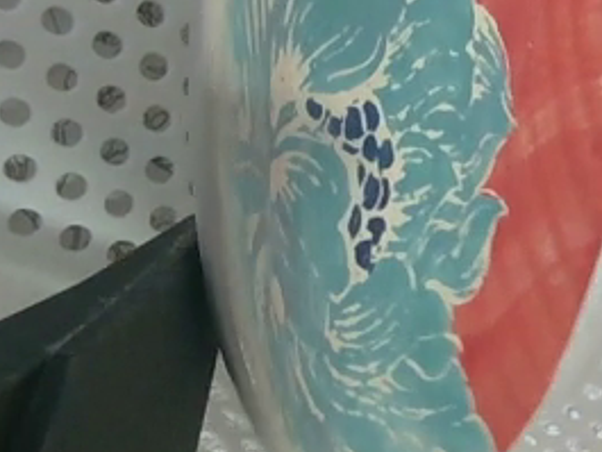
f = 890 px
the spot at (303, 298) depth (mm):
139
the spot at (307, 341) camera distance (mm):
142
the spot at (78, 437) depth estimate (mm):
96
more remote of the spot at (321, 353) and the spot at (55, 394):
spot at (321, 353)
